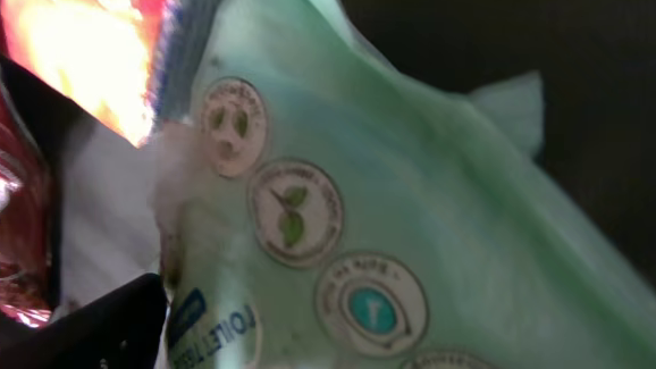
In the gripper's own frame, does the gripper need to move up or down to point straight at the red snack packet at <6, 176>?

up

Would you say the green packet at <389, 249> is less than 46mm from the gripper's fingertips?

yes

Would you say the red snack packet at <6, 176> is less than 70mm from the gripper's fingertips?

no

